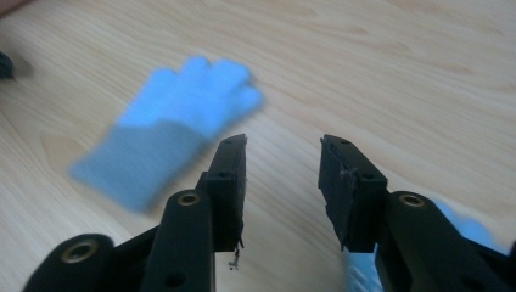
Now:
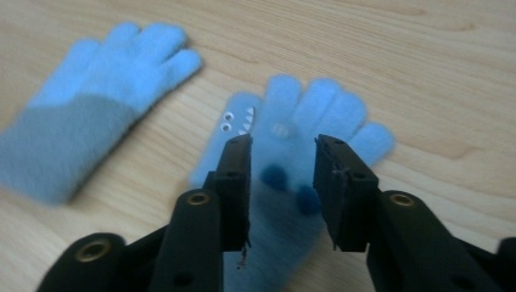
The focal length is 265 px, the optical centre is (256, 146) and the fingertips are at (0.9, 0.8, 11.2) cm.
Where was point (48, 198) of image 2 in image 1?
[134, 207]
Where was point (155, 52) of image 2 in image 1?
[222, 86]
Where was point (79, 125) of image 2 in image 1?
[159, 147]
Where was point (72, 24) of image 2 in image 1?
[152, 53]
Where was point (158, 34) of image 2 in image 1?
[226, 69]
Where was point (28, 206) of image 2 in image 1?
[115, 211]
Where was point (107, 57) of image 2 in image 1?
[182, 87]
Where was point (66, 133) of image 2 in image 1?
[149, 152]
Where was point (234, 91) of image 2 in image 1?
[289, 128]
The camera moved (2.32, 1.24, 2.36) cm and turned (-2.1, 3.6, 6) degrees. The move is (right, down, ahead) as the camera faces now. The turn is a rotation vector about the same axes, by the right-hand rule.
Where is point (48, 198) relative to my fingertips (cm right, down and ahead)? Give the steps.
In image 1: (134, 207)
Lens distortion: small
With the camera's turn undone = (134, 207) rotated by (2.1, -3.6, -6) degrees = (121, 212)
Disparity in x = 121 - 48 = 73 px
Pixels from centre = 121 - 256 = -135 px
Depth = (focal length * move right - pixels from centre * move ahead) / disparity = (265 * 2.32 - (-135) * 2.36) / 73 = (614.8 - (-318.6)) / 73 = 933.4 / 73 = 12.8 cm
Right of the camera ≈ -10.2 cm
Down from the camera ≈ 2.6 cm
From the fingertips = (right, down, depth) - fingertips = (-10.2, 2.6, 12.8) - (0.9, 0.8, 11.2) = (-11.1, 1.8, 1.6) cm
Between the fingers? no
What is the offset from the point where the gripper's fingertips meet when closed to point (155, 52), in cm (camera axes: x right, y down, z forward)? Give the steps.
In image 1: (222, 86)
Lens distortion: small
With the camera's turn undone = (222, 86) rotated by (2.1, -3.6, -6) degrees = (198, 80)
Disparity in x = 198 - 155 = 43 px
Pixels from centre = 198 - 256 = -58 px
Depth = (focal length * move right - pixels from centre * move ahead) / disparity = (265 * 2.32 - (-58) * 2.36) / 43 = (614.8 - (-136.88)) / 43 = 751.68 / 43 = 17.5 cm
Right of the camera = (x - centre x) * depth / focal length = (155 - 256) * 17.5 / 265 = -6.7 cm
Down from the camera = (y - centre y) * depth / focal length = (52 - 146) * 17.5 / 265 = -6.2 cm
From the fingertips = (right, down, depth) - fingertips = (-6.7, -6.2, 17.5) - (0.9, 0.8, 11.2) = (-7.6, -7.0, 6.3) cm
Between the fingers? no
